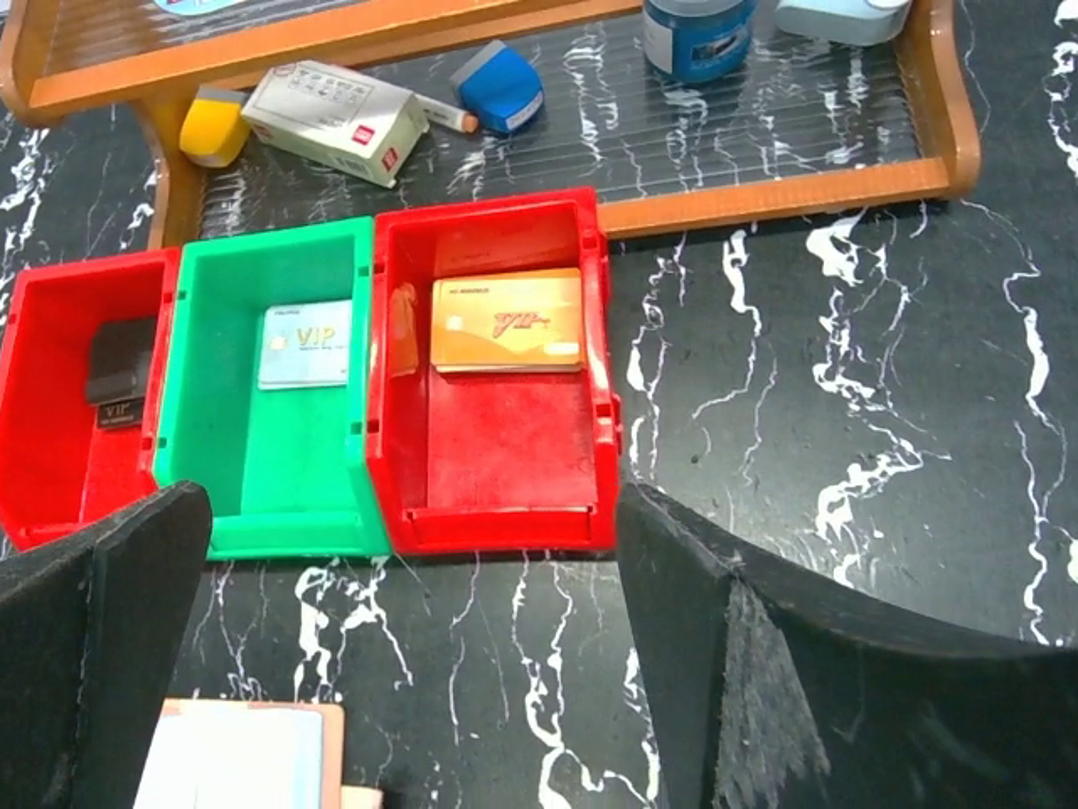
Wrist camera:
### What's the real length of the red bin at pixel (489, 445), longest dimension in inches?
roughly 7.3 inches

### 11 inches wide hole, the red bin at pixel (489, 445) pass or not
Write 1 for yes and 0 for no.
1

### Give me the depth of the green bin at pixel (266, 445). I need it in inches.
roughly 18.3 inches

### I'm wondering how far the red bin at pixel (489, 445) is from the green bin at pixel (266, 445). I need it in inches.
roughly 5.7 inches

### Can u tell how long the green bin at pixel (266, 445) is
I need it in inches.
roughly 7.3 inches

